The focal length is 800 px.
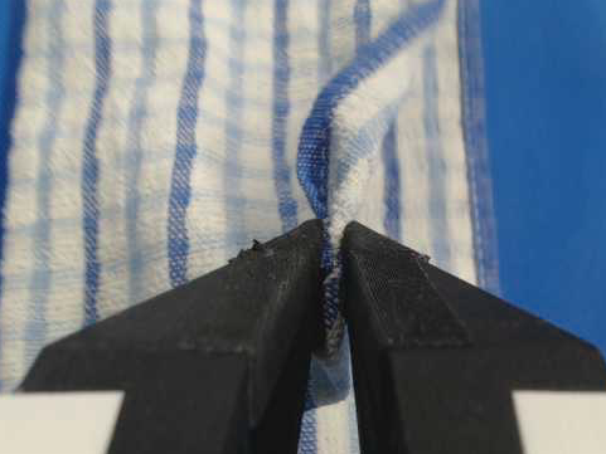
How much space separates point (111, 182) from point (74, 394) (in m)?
0.143

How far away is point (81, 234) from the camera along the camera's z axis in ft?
0.689

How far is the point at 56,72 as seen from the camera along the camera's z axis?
0.733 ft

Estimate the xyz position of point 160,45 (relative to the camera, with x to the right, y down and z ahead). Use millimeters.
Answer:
(-40, -51, 228)

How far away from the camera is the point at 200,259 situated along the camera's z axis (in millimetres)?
211

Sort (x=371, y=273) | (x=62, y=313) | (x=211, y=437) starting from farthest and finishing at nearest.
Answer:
1. (x=62, y=313)
2. (x=371, y=273)
3. (x=211, y=437)

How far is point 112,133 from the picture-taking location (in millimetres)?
219

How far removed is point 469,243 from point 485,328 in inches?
5.14

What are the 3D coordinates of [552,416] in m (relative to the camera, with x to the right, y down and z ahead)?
(0.022, 0.017, 0.072)

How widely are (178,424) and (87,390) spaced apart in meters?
0.011

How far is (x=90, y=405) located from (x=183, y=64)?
16.6 centimetres

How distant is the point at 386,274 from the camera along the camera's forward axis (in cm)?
12.0

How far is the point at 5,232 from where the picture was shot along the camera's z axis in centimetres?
20.9

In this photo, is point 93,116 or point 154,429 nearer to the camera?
point 154,429

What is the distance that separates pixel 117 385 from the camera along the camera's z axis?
8.0cm

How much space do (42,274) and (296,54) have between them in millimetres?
94

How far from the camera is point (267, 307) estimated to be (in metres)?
0.106

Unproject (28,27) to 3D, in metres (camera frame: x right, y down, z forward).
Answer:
(-0.078, -0.057, 0.227)

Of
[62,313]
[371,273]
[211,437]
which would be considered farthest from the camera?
[62,313]

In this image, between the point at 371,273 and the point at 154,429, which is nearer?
the point at 154,429

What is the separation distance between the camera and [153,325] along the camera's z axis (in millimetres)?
99

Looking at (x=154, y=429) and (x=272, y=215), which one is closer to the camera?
(x=154, y=429)

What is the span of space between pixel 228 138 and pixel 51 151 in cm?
4.8
